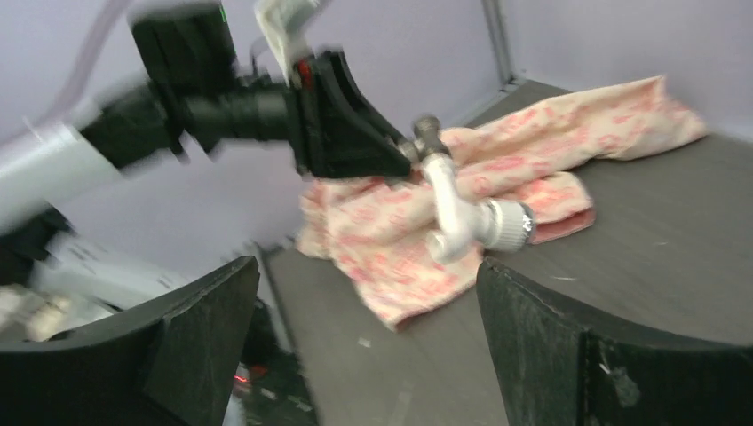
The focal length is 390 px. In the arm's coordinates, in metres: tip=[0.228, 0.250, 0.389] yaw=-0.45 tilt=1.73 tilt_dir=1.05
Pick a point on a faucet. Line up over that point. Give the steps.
Faucet: pixel (453, 209)
Spot straight below the gripper: below the image
Offset right in the image: about 0.028 m
Offset up in the image: about 0.109 m
Image right, in the arm's axes = (cos(yaw), sin(yaw)) = (cos(-0.45), sin(-0.45)) = (0.900, -0.435)
Image up, in the arm's axes = (-sin(yaw), cos(yaw)) = (0.435, 0.900)
Move = offset right * image right + offset up * image up = 0.028 * (0.900, -0.435) + 0.109 * (0.435, 0.900) = (0.073, 0.086) m
Target = tip + move = (0.228, 0.250) + (0.073, 0.086) = (0.301, 0.336) m
Length of the move = sqrt(0.073^2 + 0.086^2) = 0.113 m
Lined up before the move (within 0.02 m)? 0.113 >= 0.02, so no
